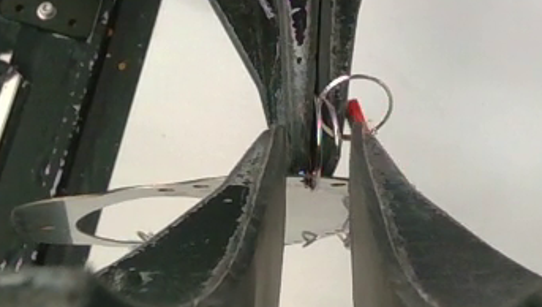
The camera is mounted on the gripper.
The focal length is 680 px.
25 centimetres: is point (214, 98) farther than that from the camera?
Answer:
Yes
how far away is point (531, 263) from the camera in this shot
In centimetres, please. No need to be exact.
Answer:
Its depth is about 63 centimetres.
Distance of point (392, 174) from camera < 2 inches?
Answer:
No
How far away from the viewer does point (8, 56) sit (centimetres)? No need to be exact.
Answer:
Around 53 centimetres.
